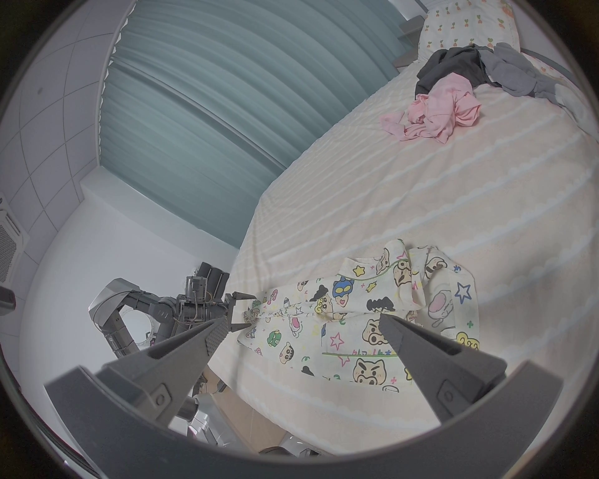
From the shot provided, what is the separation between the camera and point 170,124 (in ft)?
3.653

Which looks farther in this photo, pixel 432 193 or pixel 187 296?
pixel 187 296

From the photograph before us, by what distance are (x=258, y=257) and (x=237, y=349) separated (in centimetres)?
41.4

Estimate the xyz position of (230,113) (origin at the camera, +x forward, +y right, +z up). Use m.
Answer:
(1.102, -0.594, 1.081)

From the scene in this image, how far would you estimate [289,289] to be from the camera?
0.439 m

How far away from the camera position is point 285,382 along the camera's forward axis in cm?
28.3

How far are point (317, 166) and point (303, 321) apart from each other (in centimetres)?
71.6

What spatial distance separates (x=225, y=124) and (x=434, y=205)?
1.611 m

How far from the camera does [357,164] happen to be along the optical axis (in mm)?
499

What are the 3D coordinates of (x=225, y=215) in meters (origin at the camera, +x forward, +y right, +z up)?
(2.031, -0.980, 0.320)

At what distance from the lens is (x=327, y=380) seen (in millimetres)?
225

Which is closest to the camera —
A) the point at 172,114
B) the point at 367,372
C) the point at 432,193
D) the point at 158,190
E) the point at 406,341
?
the point at 406,341

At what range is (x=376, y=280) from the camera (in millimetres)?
242

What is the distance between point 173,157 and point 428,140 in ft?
7.078

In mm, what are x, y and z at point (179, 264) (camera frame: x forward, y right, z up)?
(1945, -1692, -342)

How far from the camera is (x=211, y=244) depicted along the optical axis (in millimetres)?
2312

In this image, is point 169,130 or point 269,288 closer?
point 269,288

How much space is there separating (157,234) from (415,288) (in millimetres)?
2664

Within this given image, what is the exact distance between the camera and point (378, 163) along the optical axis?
16.25 inches

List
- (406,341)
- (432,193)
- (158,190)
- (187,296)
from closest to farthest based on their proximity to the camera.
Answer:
(406,341)
(432,193)
(187,296)
(158,190)

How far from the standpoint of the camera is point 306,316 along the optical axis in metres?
0.337

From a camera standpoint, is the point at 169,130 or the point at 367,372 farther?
the point at 169,130

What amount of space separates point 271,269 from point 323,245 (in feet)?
0.840
